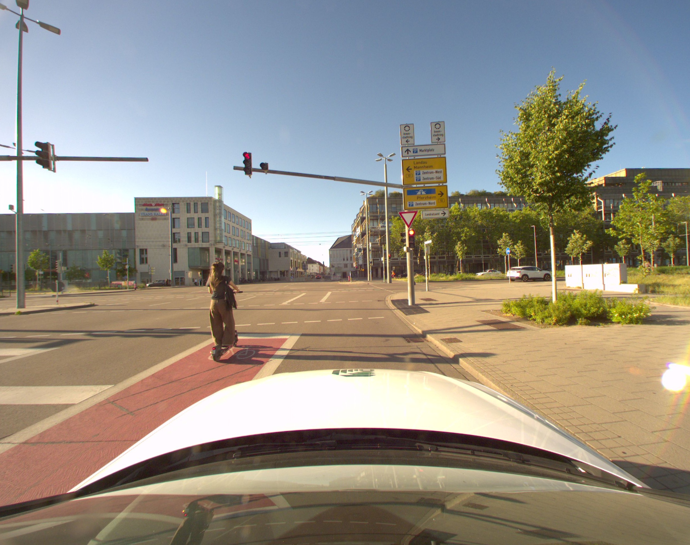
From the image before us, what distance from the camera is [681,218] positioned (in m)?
62.2

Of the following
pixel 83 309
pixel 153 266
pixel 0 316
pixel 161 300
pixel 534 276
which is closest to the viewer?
pixel 0 316

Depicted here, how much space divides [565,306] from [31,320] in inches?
652

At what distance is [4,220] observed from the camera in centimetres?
5819

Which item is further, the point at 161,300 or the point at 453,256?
the point at 453,256

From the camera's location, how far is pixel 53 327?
764cm

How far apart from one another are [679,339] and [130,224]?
265 feet

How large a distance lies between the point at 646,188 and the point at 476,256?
53.7m

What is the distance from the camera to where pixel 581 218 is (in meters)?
61.6

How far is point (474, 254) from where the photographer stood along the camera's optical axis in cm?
6791

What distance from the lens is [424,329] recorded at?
21.2 feet

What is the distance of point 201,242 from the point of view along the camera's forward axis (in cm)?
6161

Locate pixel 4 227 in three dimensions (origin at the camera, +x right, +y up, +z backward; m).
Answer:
(-77.73, 9.69, -58.10)

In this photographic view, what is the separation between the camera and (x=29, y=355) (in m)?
4.96

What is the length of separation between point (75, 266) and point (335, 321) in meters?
76.1

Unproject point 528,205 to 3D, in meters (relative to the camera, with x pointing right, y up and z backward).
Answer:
(5.19, 1.90, -7.51)

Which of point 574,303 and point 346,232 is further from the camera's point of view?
point 346,232

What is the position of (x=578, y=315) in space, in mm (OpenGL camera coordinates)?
(5630, -1089, -6370)

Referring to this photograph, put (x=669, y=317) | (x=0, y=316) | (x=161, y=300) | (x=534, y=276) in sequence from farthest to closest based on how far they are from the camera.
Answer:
(x=534, y=276), (x=161, y=300), (x=0, y=316), (x=669, y=317)

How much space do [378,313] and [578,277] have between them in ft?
46.9

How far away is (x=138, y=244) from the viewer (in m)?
60.2

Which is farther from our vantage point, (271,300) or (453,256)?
(453,256)

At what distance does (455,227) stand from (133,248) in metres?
74.3
